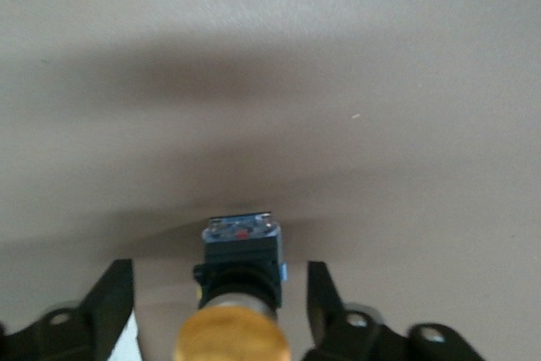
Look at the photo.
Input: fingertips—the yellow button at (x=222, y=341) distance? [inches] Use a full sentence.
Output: The distance separating the yellow button at (x=222, y=341) from the fingertips is 1.7 in.
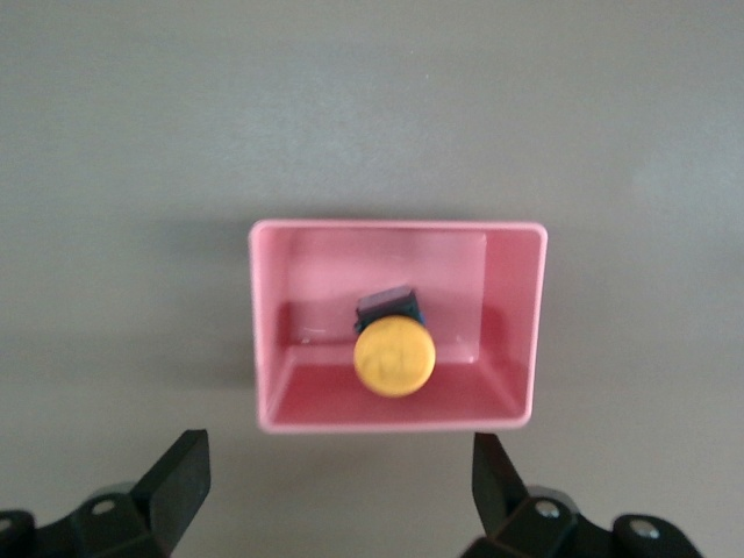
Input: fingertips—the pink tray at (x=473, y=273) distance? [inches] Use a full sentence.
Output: The distance separating the pink tray at (x=473, y=273) from the fingertips is 6.4 in.
